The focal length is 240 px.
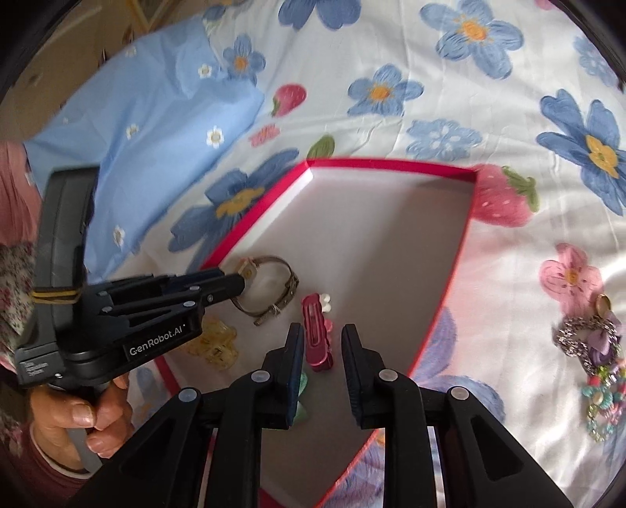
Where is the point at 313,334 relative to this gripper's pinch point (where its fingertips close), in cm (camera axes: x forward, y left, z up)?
(2.7, 0.4, -0.8)

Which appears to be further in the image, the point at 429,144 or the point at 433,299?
the point at 429,144

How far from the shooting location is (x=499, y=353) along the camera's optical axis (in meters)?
0.12

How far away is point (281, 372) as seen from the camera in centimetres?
8.0

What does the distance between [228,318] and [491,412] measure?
0.722 feet

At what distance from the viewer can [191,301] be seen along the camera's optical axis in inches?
4.71

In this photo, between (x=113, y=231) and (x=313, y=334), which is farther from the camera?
(x=113, y=231)

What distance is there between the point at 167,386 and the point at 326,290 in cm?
15.8

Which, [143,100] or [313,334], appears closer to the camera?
[313,334]

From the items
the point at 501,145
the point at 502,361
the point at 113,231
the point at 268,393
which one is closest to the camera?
the point at 268,393

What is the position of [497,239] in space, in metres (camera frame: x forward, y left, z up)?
(0.170, -0.160, 0.025)

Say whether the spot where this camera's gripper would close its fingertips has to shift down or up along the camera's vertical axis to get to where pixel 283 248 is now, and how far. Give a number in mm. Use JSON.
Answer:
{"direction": "up", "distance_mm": 56}

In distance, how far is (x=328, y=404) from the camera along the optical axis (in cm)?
13.3

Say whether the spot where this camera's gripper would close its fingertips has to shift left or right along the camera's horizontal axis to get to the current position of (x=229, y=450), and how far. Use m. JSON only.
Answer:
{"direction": "left", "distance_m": 0.023}

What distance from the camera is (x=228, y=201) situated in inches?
13.61

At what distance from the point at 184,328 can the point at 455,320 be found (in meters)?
0.17

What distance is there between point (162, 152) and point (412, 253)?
1.829 ft

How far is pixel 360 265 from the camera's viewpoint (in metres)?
0.19

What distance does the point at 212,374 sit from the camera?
0.17 meters

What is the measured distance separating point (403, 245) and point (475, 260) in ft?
0.20

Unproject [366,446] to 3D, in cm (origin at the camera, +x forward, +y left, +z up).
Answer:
(8.8, -2.3, -8.3)

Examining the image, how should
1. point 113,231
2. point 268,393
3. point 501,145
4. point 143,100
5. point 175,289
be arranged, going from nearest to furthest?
1. point 268,393
2. point 175,289
3. point 501,145
4. point 113,231
5. point 143,100

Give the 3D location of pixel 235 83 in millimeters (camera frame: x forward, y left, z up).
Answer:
(486, 225, 504)

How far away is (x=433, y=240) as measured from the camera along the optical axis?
175mm

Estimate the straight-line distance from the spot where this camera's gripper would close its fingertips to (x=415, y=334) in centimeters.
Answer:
6.1

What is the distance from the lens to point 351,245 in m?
0.21

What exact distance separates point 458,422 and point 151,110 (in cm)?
84.4
